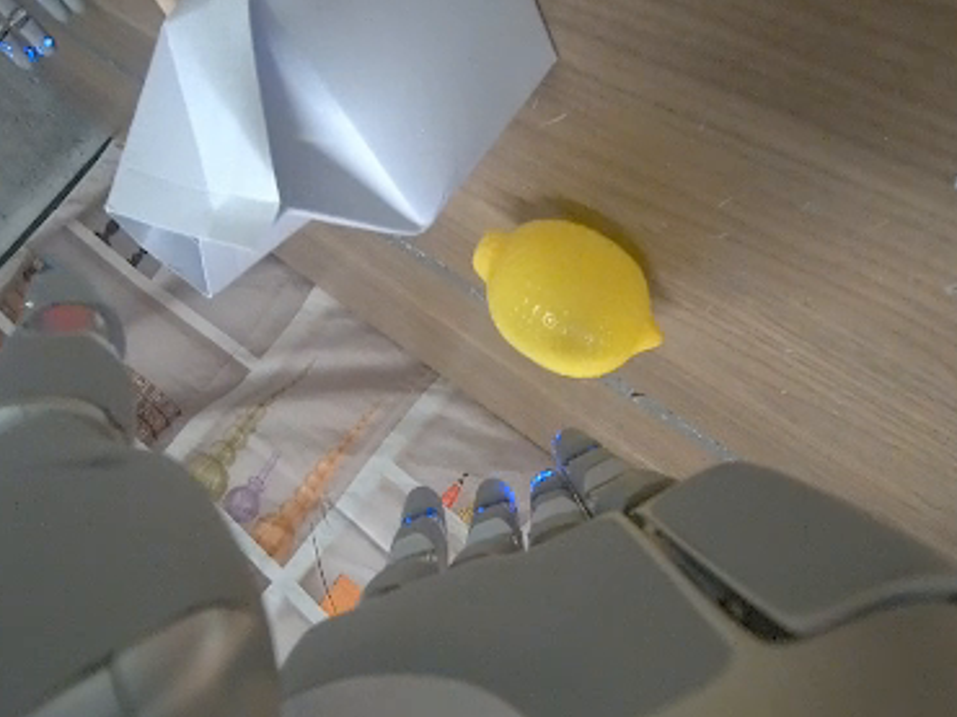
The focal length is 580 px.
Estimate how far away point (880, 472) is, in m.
0.260
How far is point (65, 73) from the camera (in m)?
0.709
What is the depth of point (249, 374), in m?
0.731
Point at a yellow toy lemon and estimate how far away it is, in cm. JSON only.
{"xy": [565, 280], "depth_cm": 23.7}
